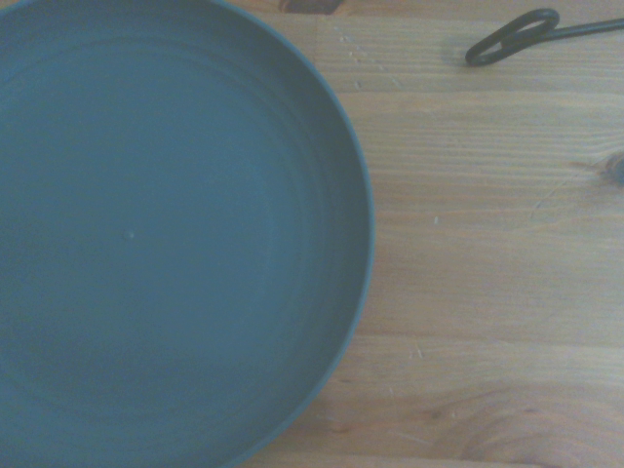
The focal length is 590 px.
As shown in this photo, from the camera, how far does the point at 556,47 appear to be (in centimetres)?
24.8

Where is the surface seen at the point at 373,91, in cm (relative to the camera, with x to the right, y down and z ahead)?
(2.7, -6.2, 24.5)

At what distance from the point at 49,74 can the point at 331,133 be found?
116mm

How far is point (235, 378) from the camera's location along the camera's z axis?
224mm

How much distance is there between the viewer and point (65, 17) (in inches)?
9.19

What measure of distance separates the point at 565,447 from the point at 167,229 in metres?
0.173

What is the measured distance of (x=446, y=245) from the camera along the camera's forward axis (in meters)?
0.236

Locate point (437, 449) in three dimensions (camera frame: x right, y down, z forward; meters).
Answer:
(0.048, 0.079, 0.224)

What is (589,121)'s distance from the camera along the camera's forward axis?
0.798 feet

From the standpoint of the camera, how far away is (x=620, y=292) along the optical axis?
23.3cm

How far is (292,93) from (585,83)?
0.121 meters

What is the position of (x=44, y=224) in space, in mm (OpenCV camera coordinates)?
(-104, -6, 233)

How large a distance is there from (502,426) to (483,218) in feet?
0.263

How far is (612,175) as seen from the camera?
0.790 feet

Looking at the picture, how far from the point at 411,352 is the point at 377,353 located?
0.043 ft

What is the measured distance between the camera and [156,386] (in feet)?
0.734

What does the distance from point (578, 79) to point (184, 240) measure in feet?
0.571

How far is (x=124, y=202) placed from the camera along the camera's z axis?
23.4 centimetres
